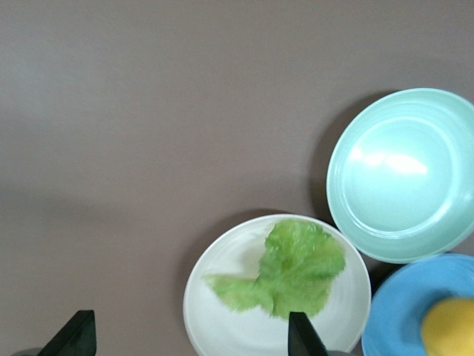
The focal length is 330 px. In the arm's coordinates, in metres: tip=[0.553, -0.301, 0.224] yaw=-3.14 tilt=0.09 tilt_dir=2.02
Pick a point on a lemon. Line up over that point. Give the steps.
Lemon: pixel (450, 325)
Going straight down, the gripper lands at: (196, 225)
Offset right in the picture ~ 0.293 m
Offset up in the picture ~ -0.115 m
Picture right, in the arm's axes = (cos(yaw), sin(yaw)) = (cos(-3.14), sin(-3.14)) = (-1.000, -0.002)
Picture up, in the arm's axes = (-sin(yaw), cos(yaw)) = (0.002, -1.000)
Move = offset right * picture right + offset up * picture up = 0.293 * (-1.000, -0.002) + (-0.115) * (0.002, -1.000) = (-0.293, 0.114) m
New position = tip + move = (0.553, -0.301) + (-0.293, 0.114) = (0.260, -0.187) m
Length of the move = sqrt((-0.293)**2 + 0.114**2) = 0.314 m
Lined up to begin with (within 0.02 m)? 0.314 >= 0.02, so no
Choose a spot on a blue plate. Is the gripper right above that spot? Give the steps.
Blue plate: pixel (392, 346)
Going straight down, the gripper lands at: (196, 225)
Offset right in the picture ~ 0.253 m
Offset up in the picture ~ -0.167 m
Picture right, in the arm's axes = (cos(yaw), sin(yaw)) = (cos(-3.14), sin(-3.14)) = (-1.000, -0.002)
Picture up, in the arm's axes = (-sin(yaw), cos(yaw)) = (0.002, -1.000)
Move = offset right * picture right + offset up * picture up = 0.253 * (-1.000, -0.002) + (-0.167) * (0.002, -1.000) = (-0.253, 0.166) m
New position = tip + move = (0.553, -0.301) + (-0.253, 0.166) = (0.300, -0.135) m
Length of the move = sqrt((-0.253)**2 + 0.166**2) = 0.303 m
Lined up (within 0.02 m)? 0.303 >= 0.02, so no
